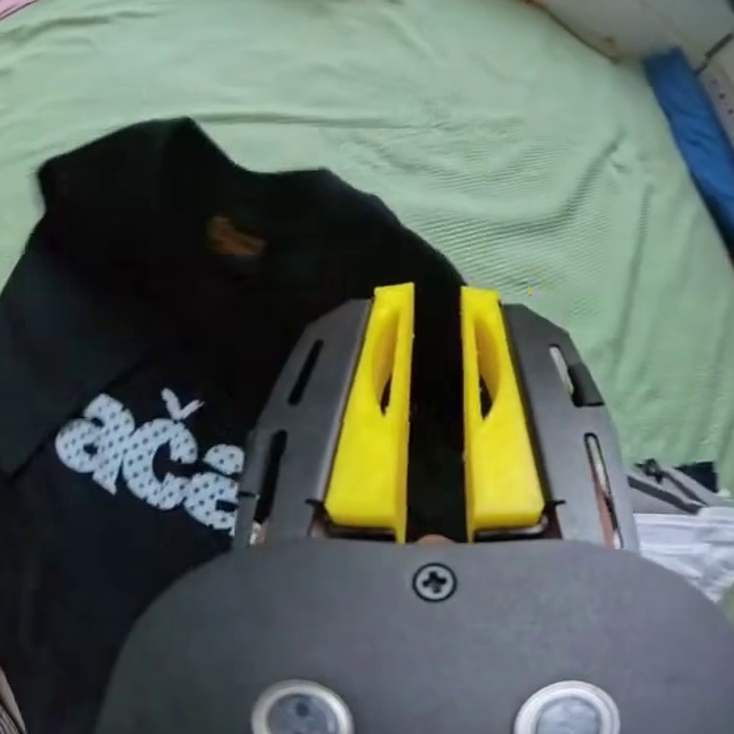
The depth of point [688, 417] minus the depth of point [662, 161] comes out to -12.9 cm.
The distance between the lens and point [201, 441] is 30.2 cm.
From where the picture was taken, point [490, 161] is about 41.6 cm away.
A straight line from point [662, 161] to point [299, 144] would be 74.6 cm long.
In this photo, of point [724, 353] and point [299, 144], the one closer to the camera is point [299, 144].
